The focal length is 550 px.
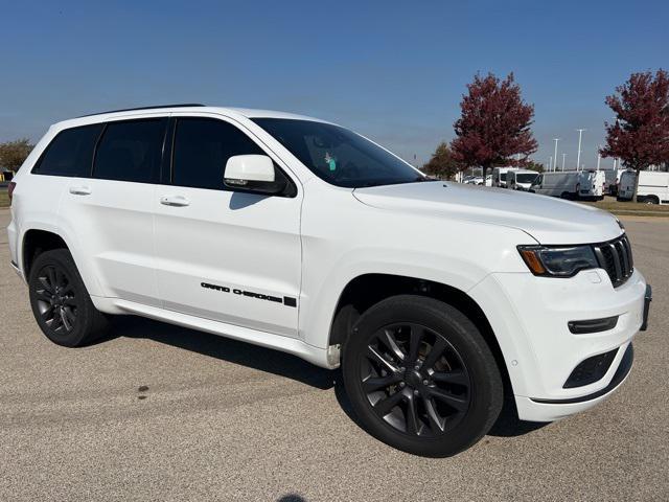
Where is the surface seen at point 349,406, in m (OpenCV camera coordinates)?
(0.10, 0.99, 3.50)

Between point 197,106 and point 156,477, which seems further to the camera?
point 197,106

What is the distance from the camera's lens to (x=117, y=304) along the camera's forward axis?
13.3 ft

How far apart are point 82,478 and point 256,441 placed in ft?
2.88

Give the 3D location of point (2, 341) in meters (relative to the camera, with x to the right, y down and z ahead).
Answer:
(-2.84, 0.77, 4.70)

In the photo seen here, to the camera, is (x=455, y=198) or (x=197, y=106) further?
(x=197, y=106)

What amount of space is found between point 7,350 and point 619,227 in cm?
457

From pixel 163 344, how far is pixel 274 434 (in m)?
1.89

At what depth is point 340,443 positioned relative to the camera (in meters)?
3.03

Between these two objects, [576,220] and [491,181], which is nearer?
[576,220]

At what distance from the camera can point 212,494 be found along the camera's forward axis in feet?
8.43

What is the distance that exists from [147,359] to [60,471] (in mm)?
1563

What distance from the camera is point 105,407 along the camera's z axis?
3.45m

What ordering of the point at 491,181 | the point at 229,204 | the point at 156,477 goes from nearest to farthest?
the point at 156,477
the point at 229,204
the point at 491,181

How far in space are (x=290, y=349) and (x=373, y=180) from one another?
1.18m

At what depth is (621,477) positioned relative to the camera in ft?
8.85

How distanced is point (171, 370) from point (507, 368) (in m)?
2.51

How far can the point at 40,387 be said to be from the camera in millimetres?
3742

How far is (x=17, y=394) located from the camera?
362 cm

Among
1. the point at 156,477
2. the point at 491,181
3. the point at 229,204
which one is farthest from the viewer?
the point at 491,181

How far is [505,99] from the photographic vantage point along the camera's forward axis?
30.2 meters

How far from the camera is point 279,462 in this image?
2.84 m

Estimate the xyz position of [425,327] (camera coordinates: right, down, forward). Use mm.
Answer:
(456, 383, 2746)
